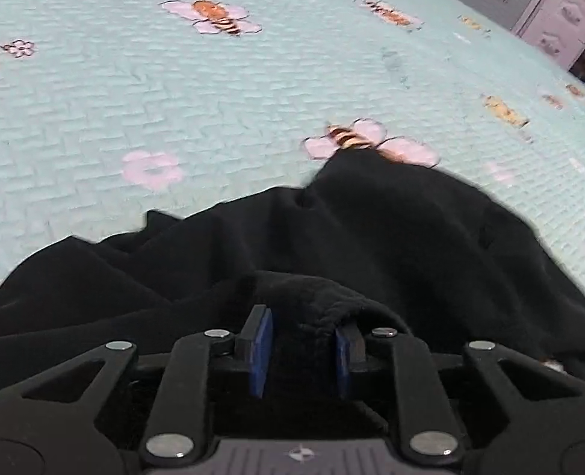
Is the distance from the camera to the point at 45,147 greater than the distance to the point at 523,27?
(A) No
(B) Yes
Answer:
A
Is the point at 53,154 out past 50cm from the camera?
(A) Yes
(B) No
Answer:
B
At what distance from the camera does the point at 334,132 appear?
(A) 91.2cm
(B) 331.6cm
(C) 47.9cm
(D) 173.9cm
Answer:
C
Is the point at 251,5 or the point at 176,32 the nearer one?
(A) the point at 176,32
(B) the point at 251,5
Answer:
A
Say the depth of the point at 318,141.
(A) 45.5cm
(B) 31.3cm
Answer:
A
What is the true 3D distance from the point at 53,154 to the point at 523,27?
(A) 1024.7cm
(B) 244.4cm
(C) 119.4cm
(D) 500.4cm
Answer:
B
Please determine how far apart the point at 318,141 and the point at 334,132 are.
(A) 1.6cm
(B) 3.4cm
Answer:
B
